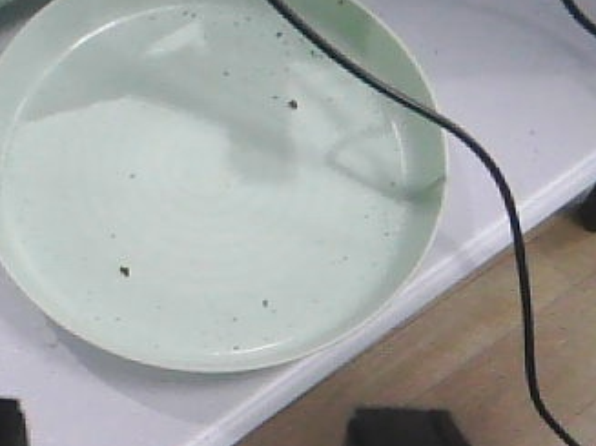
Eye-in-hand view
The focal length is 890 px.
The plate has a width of 18.0 centimeters.
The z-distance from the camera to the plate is 35.7 centimeters.
